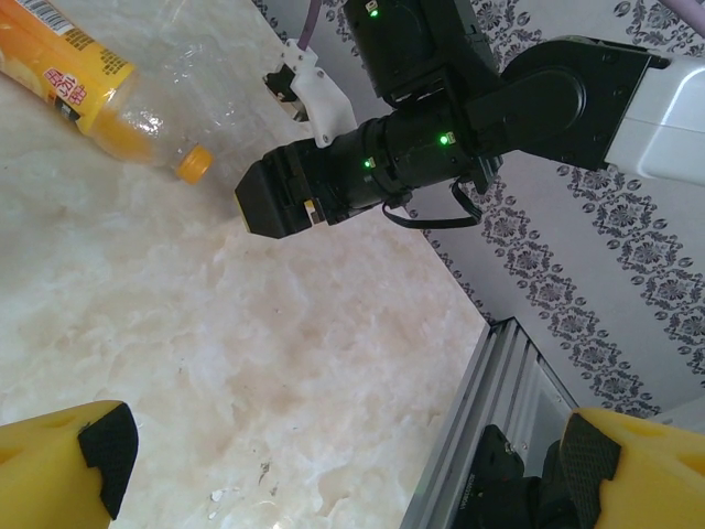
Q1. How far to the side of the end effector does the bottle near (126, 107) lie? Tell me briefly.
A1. Roughly 0.157 m left.

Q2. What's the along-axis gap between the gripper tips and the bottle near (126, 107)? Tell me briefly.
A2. 0.251 m forward.

